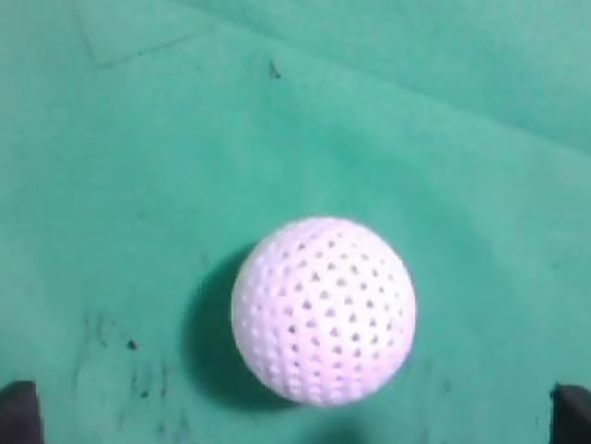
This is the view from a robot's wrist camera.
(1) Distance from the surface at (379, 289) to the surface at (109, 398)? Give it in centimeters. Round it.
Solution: 8 cm
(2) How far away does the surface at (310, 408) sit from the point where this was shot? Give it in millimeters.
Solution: 182 mm
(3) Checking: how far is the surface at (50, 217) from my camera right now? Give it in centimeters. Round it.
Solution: 18 cm
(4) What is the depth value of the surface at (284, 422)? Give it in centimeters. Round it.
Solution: 18 cm
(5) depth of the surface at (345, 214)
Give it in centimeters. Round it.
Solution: 18 cm
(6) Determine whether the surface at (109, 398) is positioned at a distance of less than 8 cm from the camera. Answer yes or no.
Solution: no
